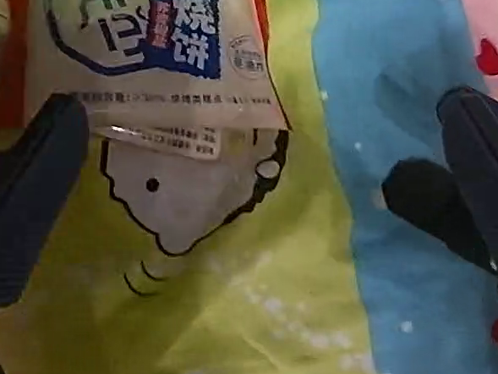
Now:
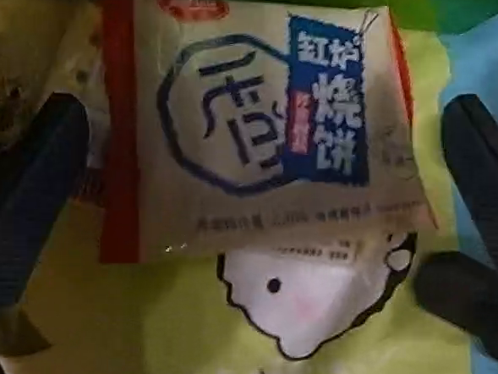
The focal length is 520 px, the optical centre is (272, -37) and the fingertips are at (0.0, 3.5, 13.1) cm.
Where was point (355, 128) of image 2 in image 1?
[209, 34]
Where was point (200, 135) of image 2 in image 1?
[76, 28]
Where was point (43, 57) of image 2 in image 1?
out of view
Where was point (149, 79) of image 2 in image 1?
out of view
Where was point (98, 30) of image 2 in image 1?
out of view
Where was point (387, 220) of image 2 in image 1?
[237, 110]
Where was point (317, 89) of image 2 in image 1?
[176, 1]
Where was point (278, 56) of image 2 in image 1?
out of view
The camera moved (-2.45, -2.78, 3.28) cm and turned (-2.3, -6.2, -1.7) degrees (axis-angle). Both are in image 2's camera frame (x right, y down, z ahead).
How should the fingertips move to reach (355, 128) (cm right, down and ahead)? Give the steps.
Match in image 1: (209, 34)
Lens distortion: small
With the camera's turn undone = (209, 34) rotated by (2.3, 6.2, 1.7) degrees = (264, 11)
Parallax in y = 11 - 128 = -117 px
Pixels from centre = 11 - (-37) = 48 px
Depth = (focal length * move down - pixels from centre * move ahead) / parallax = (520 * (-2.78) - 48 * 3.28) / (-117) = (-1445.6 - 157.44) / (-117) = -1603.04 / (-117) = 13.7 cm
Right of the camera ≈ 2.3 cm
Down from the camera ≈ 4.6 cm
Offset = (right, down, depth) - fingertips = (2.3, 4.6, 13.7) - (0.0, 3.5, 13.1) = (2.3, 1.1, 0.6) cm
Would the fingertips close on that exact spot? maybe
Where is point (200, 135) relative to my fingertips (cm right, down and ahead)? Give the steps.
Match in image 1: (76, 28)
Lens distortion: noticeable, but triangulation still works here
With the camera's turn undone = (76, 28) rotated by (2.3, 6.2, 1.7) degrees = (137, 0)
Parallax in y = 0 - 135 = -135 px
Pixels from centre = 0 - (-37) = 37 px
Depth = (focal length * move down - pixels from centre * move ahead) / parallax = (520 * (-2.78) - 37 * 3.28) / (-135) = (-1445.6 - 121.36) / (-135) = -1566.96 / (-135) = 11.6 cm
Right of the camera ≈ -1.7 cm
Down from the camera ≈ 4.0 cm
Offset = (right, down, depth) - fingertips = (-1.7, 4.0, 11.6) - (0.0, 3.5, 13.1) = (-1.7, 0.5, -1.5) cm
Would the fingertips close on that exact spot? yes
